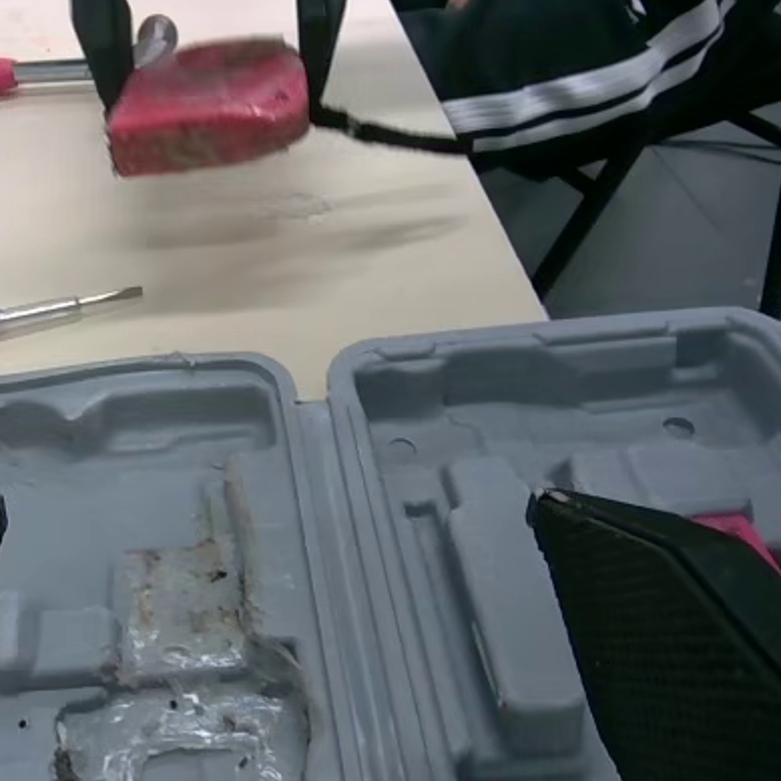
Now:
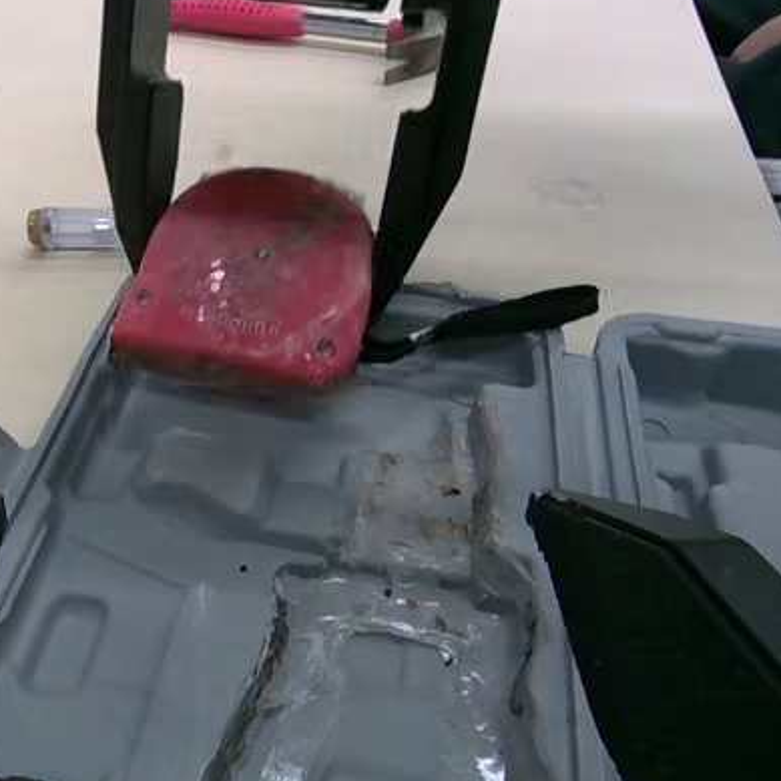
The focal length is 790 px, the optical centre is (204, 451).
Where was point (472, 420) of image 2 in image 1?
[226, 493]
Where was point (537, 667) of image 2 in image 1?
[313, 759]
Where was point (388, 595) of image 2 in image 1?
[174, 707]
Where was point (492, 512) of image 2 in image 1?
[250, 600]
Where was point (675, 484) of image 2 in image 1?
[422, 513]
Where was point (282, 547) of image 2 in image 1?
[57, 688]
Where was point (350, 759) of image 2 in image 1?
out of view
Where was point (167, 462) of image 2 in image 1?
out of view
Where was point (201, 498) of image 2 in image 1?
out of view
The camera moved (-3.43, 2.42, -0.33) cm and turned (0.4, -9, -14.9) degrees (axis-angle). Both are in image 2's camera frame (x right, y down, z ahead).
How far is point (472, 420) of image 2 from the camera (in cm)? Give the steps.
Match in image 1: (226, 493)
Lens distortion: small
Corrected for the turn = (226, 493) rotated by (-0.4, 9, 14.9) degrees = (338, 520)
Parallax in x = 338 - 472 = -134 px
Pixels from centre = 338 - 204 = 134 px
Depth = (focal length * move right - pixels from centre * move ahead) / parallax = (790 * (-3.43) - 134 * (-0.33)) / (-134) = (-2709.7 - (-44.22)) / (-134) = -2665.48 / (-134) = 19.9 cm
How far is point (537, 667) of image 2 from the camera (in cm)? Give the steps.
Match in image 1: (313, 759)
Lens distortion: small
Corrected for the turn = (313, 759) rotated by (-0.4, 9, 14.9) degrees = (355, 808)
Parallax in x = 355 - 537 = -182 px
Pixels from centre = 355 - 204 = 151 px
Depth = (focal length * move right - pixels from centre * move ahead) / parallax = (790 * (-3.43) - 151 * (-0.33)) / (-182) = (-2709.7 - (-49.83)) / (-182) = -2659.87 / (-182) = 14.6 cm
